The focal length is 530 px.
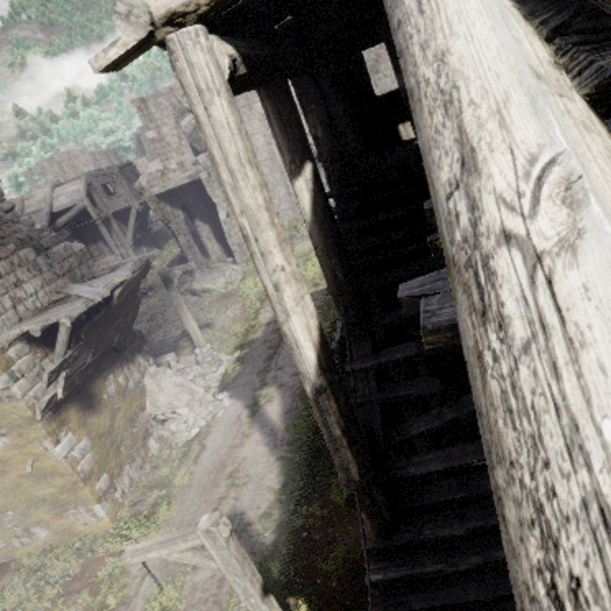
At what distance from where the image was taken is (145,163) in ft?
233

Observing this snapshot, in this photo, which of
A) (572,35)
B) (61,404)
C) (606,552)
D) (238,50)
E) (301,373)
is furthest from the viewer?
(61,404)

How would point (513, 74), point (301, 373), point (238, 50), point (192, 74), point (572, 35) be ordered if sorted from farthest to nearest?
point (301, 373)
point (238, 50)
point (192, 74)
point (572, 35)
point (513, 74)

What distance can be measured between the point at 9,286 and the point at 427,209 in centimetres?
1445

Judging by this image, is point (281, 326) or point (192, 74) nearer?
point (192, 74)

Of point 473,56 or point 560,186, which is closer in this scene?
point 560,186

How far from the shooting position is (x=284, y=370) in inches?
805

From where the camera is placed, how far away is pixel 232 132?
499cm

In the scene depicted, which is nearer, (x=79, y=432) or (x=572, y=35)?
(x=572, y=35)

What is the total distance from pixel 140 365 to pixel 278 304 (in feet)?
53.8

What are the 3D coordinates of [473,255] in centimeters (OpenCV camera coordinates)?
(41, -12, 122)

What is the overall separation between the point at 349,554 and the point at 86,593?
23.6 feet

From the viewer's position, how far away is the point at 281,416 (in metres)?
17.8

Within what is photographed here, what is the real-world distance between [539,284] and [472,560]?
242 inches

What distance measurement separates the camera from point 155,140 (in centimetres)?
3677

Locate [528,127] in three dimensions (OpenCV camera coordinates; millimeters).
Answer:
(569, -456, 1254)

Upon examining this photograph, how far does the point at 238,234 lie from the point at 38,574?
21409 mm

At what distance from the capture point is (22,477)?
1653 cm

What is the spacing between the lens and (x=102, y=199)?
41.8 m

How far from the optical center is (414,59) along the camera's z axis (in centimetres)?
194

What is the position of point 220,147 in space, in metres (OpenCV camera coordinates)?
(-0.74, -1.48, 5.03)

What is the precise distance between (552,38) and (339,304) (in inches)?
255

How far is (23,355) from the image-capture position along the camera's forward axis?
15986 millimetres
